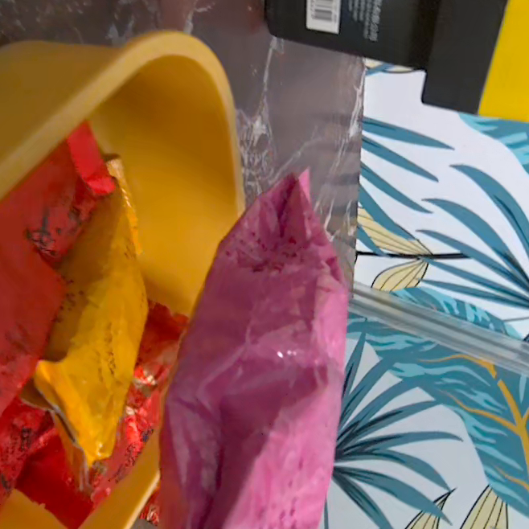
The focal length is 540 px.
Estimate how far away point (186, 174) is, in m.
0.220
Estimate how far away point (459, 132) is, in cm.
59.4
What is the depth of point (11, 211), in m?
0.155
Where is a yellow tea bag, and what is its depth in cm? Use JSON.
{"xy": [82, 379], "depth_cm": 17.0}
